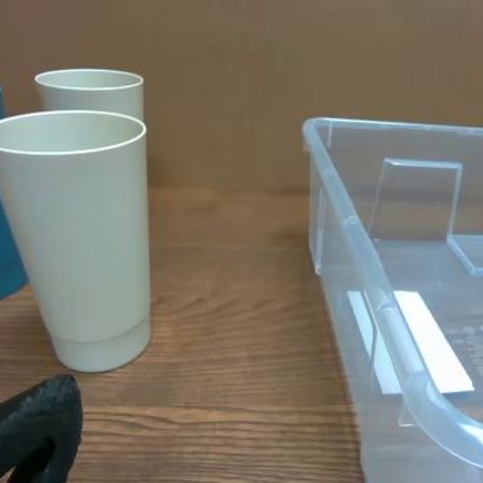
Rotate the picture 90 degrees anticlockwise: which edge, bottom or top, is the white cup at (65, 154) now closer to?

bottom

When packing items in order from the camera's right side to its left side, would the gripper be packed after the white cup?

no

